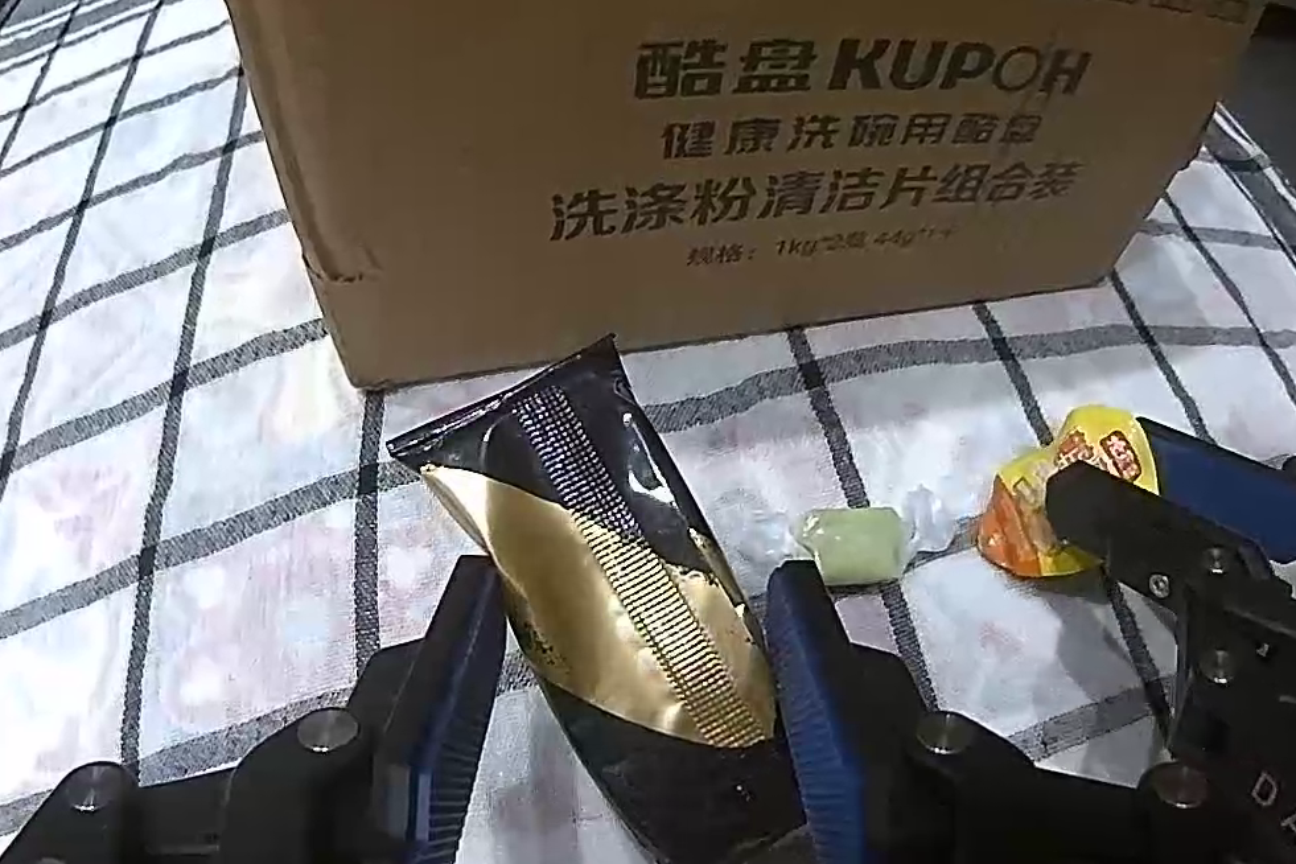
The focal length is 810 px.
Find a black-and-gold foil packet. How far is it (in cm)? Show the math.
Position in the image: (641, 642)
Edges: (534, 667), (727, 568)
Apparent size = sqrt((727 - 534)**2 + (667 - 568)**2) = 217 px
Physical size ~ 3.2 cm
Depth = focal length * physical size / apparent size = 810 * 3.2 / 217 = 11.9 cm
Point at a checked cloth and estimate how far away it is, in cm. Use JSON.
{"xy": [53, 488], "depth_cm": 17.7}
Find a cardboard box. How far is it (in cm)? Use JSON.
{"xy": [648, 4], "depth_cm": 12.4}
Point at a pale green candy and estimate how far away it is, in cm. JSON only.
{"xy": [860, 547], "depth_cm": 17.2}
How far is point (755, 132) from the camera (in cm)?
15.4
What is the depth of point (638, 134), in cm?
14.8
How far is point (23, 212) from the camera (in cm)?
23.9
